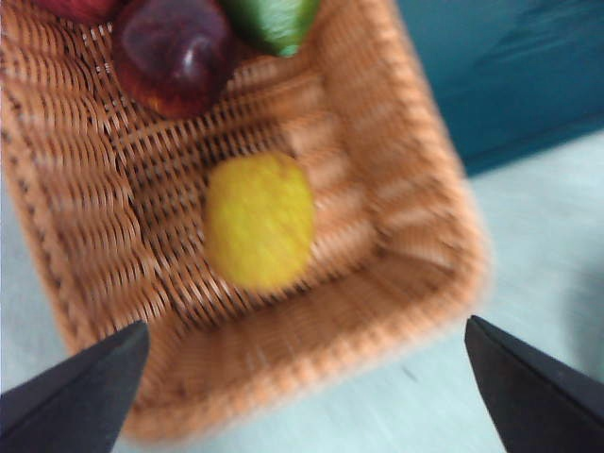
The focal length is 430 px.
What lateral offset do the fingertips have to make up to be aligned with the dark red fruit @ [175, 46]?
Probably 6.4 centimetres to the left.
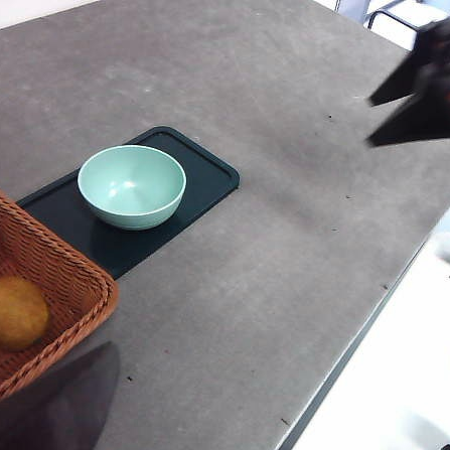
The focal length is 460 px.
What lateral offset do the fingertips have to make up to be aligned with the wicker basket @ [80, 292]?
Probably 21.3 centimetres to the left.
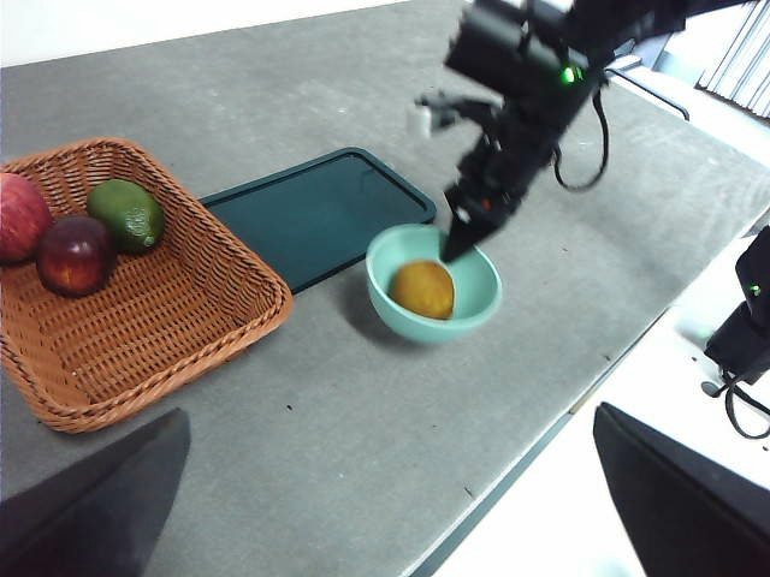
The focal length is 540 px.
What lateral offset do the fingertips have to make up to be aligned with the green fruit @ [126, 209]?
Probably 23.7 centimetres to the left.
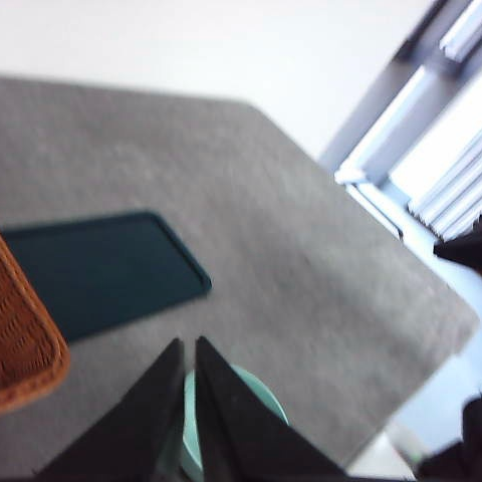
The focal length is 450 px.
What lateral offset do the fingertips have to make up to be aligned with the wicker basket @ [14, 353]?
Probably 15.5 centimetres to the left.
